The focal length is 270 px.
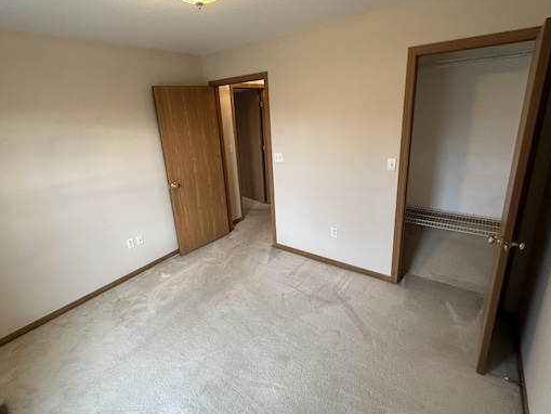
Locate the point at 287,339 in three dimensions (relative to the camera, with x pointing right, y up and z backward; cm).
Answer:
(7, -94, -201)

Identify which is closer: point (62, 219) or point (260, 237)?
point (62, 219)

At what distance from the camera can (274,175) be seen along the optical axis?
298cm

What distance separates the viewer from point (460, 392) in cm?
165

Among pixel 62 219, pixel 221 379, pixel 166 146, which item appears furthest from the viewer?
pixel 166 146

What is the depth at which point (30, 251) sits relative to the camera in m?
2.01

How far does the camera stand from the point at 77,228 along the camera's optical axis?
226cm

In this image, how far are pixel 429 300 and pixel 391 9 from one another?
2310 mm

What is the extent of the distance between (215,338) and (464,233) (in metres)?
3.16

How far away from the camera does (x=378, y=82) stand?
2108 millimetres

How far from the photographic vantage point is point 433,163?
3.70m

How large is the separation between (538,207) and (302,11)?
2.10 m

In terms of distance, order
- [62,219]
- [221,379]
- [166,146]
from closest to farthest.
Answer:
[221,379], [62,219], [166,146]

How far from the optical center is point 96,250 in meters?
2.43

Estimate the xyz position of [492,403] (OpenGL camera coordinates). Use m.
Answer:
(1.15, -1.04, -1.60)

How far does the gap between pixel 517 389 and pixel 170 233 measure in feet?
10.0

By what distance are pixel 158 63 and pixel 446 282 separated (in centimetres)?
354

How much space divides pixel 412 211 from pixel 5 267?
445 cm

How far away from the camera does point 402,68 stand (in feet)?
6.55

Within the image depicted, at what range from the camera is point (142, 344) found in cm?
198

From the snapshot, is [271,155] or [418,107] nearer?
[271,155]

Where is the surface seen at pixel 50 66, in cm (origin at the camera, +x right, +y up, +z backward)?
(-178, 111, -189)

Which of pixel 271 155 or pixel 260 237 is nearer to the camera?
pixel 271 155
